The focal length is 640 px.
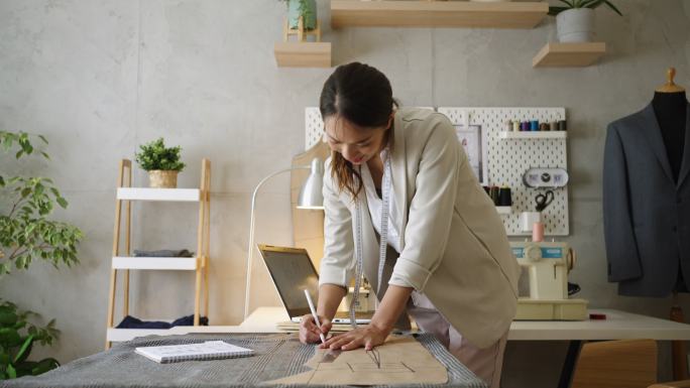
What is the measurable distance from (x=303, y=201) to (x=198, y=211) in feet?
2.21

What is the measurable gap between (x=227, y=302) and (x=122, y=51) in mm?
1347

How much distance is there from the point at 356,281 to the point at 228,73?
72.7 inches

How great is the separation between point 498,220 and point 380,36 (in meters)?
1.73

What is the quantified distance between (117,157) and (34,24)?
2.58 feet

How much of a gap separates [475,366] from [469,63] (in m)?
1.93

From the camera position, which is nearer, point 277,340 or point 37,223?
point 277,340

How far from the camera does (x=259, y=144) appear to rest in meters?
3.14

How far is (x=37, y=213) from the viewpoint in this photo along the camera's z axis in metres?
3.07

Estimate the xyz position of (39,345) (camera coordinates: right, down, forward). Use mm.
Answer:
(-1449, 718, 3035)

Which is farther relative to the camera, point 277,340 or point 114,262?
point 114,262

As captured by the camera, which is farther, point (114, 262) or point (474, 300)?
point (114, 262)

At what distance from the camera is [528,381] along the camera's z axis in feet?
10.0

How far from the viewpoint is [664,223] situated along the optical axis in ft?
9.00

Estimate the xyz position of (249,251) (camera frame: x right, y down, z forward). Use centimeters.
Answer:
(-45, 27, 301)

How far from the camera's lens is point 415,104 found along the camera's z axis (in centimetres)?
317

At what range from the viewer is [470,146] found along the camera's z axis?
3148 mm

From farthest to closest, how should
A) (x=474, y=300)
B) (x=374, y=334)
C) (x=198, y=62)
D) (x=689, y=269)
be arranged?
(x=198, y=62), (x=689, y=269), (x=474, y=300), (x=374, y=334)

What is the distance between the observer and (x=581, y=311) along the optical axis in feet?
8.04

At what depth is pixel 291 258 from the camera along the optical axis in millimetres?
2438

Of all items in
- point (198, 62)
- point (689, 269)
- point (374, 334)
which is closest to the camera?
point (374, 334)

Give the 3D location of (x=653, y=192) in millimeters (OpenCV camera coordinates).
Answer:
(1337, -4, 2773)

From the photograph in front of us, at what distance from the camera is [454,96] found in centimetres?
318
